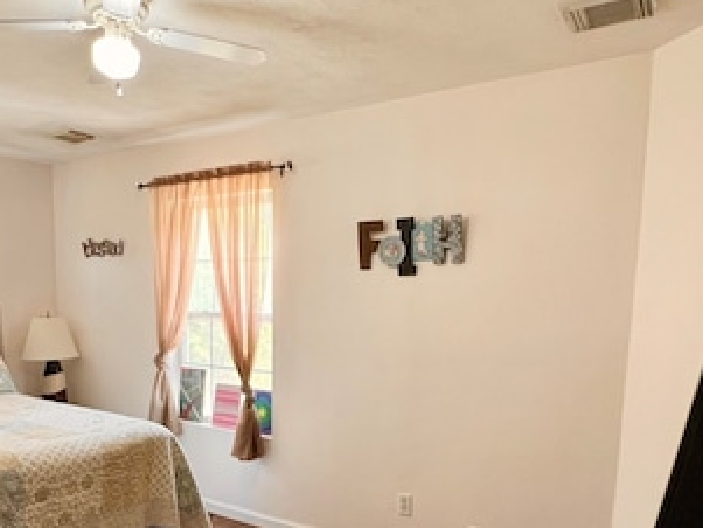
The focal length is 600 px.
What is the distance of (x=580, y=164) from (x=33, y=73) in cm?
241

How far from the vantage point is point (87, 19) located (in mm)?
2147

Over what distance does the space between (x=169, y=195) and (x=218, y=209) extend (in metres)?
0.44

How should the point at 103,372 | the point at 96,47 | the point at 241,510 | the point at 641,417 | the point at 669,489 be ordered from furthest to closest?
the point at 103,372 → the point at 241,510 → the point at 641,417 → the point at 96,47 → the point at 669,489

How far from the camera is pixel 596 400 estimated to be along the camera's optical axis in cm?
262

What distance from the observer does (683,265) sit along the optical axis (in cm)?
234

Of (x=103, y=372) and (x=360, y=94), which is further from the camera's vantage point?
(x=103, y=372)

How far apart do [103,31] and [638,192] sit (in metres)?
2.10

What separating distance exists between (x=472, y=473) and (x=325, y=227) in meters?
1.49

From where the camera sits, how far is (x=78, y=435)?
101 inches

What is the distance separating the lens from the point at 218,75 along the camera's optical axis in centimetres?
284

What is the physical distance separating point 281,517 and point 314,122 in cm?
227

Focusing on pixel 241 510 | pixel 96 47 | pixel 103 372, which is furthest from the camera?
pixel 103 372

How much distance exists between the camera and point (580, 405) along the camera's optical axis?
265cm

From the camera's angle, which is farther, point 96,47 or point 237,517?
point 237,517

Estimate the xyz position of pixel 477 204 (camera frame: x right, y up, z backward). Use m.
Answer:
(0.56, 0.24, -2.95)

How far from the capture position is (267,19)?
7.61ft

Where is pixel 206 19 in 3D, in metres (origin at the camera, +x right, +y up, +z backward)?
(-0.54, 0.84, -2.32)

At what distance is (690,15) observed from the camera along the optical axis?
2352mm

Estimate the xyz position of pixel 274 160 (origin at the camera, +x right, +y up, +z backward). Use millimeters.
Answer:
(-462, 549, -3540)

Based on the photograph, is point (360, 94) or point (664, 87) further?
point (360, 94)

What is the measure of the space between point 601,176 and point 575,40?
528mm

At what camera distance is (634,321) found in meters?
2.56
